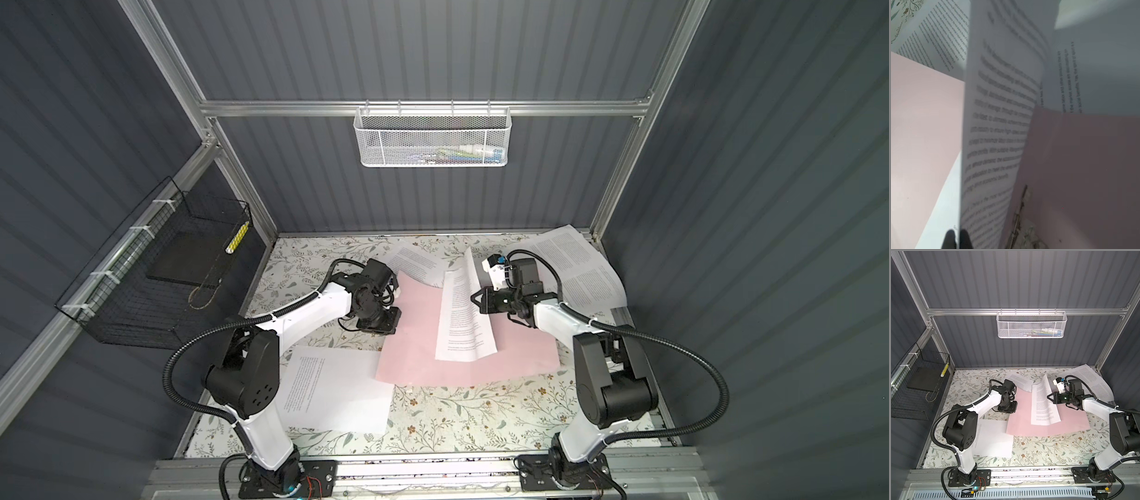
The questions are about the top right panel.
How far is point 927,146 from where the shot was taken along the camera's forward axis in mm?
208

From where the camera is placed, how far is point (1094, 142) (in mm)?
192

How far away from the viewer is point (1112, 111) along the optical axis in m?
0.195

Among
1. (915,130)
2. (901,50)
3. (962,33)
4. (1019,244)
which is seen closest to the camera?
(1019,244)

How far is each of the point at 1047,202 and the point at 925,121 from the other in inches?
5.77

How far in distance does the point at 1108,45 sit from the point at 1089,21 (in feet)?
0.109

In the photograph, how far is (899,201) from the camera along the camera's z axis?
0.208 metres

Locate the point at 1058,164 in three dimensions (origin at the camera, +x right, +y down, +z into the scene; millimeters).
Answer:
(35, 34, 194)

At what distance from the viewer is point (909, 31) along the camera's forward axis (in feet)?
1.107

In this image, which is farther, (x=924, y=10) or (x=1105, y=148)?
(x=924, y=10)

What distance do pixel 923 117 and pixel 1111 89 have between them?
0.603ft

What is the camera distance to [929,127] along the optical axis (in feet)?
0.682

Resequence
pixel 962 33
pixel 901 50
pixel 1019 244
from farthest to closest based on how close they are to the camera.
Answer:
1. pixel 901 50
2. pixel 962 33
3. pixel 1019 244

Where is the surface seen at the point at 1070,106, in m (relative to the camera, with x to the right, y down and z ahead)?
(0.047, -0.016, 0.206)

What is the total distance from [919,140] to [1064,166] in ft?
0.500

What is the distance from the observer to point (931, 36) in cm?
30.8

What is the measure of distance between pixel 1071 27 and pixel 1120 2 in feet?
0.139

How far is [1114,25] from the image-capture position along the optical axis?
21.7cm

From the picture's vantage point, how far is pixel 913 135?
20.7 centimetres

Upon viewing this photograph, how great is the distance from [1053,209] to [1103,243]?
0.126 ft

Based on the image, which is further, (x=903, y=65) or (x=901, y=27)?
(x=901, y=27)

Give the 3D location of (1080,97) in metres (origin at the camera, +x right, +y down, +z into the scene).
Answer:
(0.056, -0.023, 0.206)

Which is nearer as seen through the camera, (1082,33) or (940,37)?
(1082,33)
